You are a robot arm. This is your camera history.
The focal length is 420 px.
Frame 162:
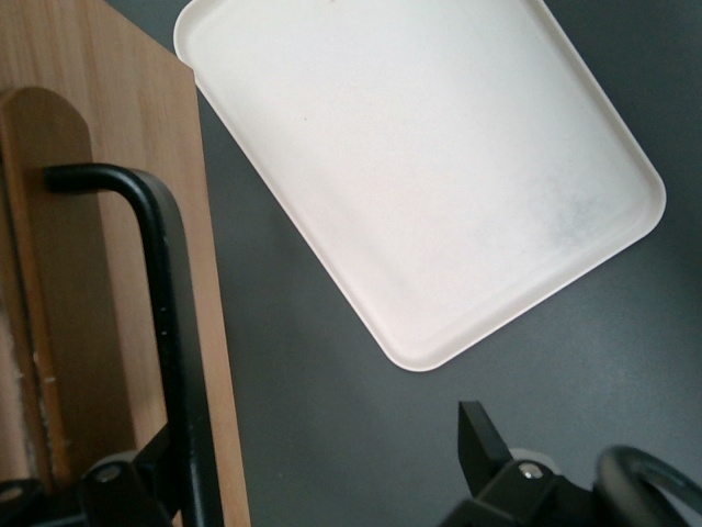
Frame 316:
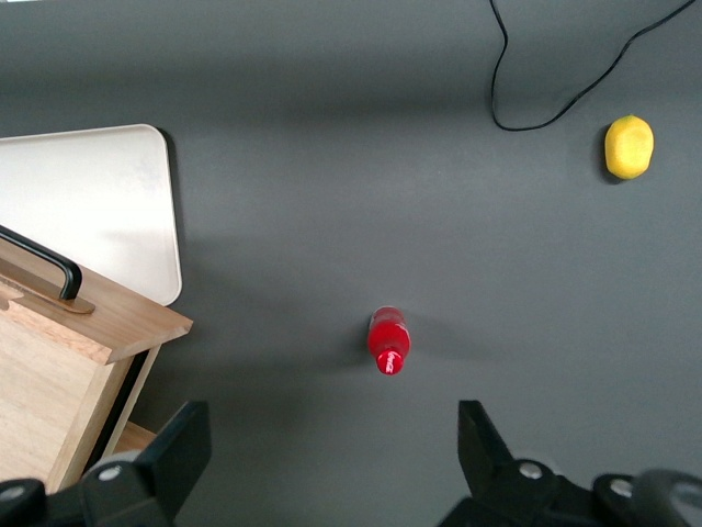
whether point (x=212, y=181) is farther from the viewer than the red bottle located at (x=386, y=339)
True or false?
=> true
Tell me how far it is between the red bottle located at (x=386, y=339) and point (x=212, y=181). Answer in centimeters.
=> 35.1 centimetres
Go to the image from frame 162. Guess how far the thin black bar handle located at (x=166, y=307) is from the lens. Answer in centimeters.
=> 11.4 centimetres
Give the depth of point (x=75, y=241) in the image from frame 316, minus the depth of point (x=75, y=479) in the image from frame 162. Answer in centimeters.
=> 52.3 centimetres
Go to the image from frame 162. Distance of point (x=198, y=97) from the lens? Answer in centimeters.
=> 37.6 centimetres
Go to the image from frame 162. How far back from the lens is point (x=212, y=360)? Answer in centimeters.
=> 21.1 centimetres
